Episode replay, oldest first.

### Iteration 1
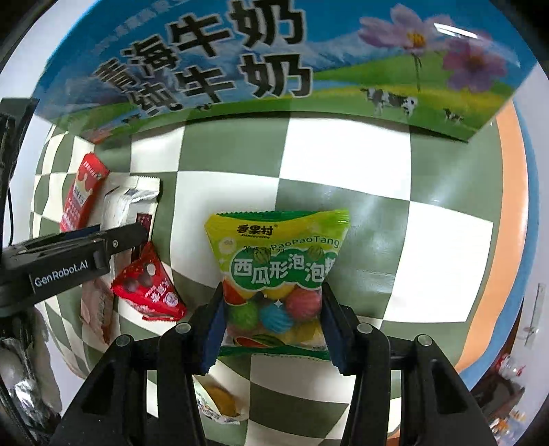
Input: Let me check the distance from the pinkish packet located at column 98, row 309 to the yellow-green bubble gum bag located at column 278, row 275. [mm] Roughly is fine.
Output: 216 mm
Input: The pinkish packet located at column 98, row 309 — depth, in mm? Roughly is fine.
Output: 163 mm

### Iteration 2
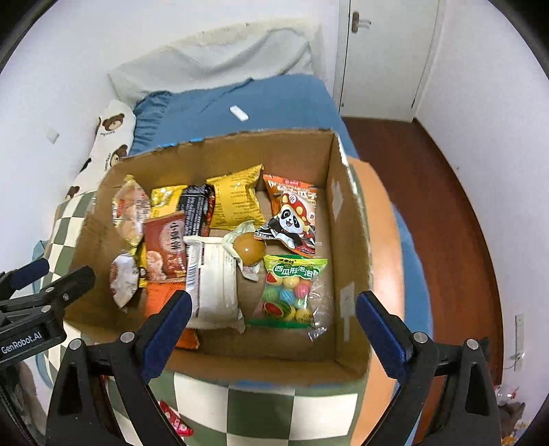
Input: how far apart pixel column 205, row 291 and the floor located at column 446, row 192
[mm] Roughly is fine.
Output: 1778 mm
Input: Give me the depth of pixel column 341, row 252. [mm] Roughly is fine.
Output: 215 mm

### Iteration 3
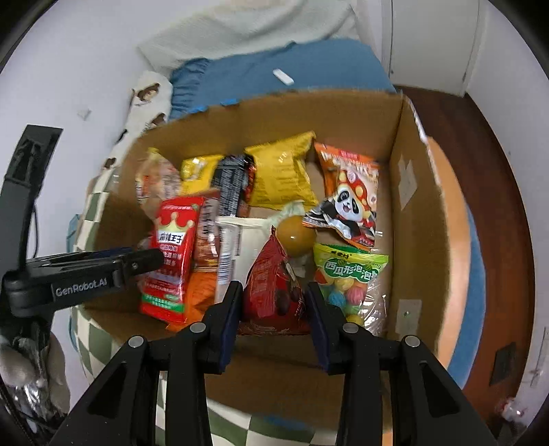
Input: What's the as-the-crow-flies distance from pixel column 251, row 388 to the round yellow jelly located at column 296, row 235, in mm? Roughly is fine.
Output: 136 mm

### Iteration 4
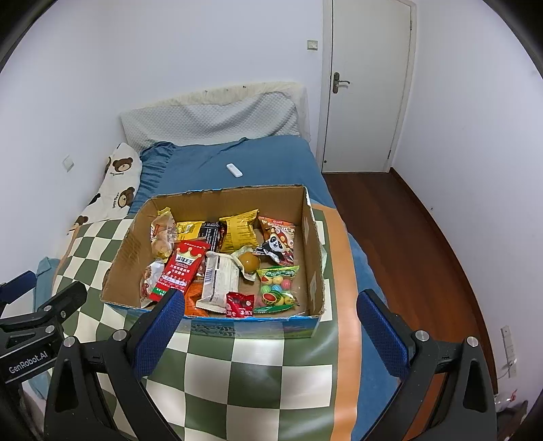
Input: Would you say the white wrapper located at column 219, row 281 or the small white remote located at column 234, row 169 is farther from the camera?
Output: The small white remote
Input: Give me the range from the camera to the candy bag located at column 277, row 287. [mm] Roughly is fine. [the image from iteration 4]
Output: 319 mm
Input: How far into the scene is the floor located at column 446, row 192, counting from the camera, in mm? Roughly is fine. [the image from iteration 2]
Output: 1209 mm
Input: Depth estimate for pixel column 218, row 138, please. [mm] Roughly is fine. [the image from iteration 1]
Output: 132 mm
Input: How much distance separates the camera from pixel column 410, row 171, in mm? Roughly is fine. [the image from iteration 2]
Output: 1298 mm
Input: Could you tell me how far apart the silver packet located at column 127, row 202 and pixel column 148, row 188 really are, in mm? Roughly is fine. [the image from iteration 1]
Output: 22 mm
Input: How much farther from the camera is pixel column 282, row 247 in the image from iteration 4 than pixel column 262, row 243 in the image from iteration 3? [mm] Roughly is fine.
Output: 184 mm
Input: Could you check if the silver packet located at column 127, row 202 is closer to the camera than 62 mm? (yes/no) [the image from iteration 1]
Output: No
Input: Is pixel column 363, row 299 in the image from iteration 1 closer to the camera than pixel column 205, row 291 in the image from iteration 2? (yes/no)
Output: Yes
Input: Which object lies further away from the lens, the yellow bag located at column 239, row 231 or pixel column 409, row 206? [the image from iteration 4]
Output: Pixel column 409, row 206
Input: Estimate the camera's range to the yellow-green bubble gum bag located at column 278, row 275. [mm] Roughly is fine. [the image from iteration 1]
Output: 94 mm
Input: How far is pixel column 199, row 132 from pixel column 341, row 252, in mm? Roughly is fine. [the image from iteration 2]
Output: 999 mm
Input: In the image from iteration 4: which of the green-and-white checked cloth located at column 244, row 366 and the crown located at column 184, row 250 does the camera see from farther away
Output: The crown
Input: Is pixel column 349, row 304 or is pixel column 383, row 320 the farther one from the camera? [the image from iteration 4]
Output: Pixel column 349, row 304
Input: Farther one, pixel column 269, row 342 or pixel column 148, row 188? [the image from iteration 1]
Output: Pixel column 148, row 188
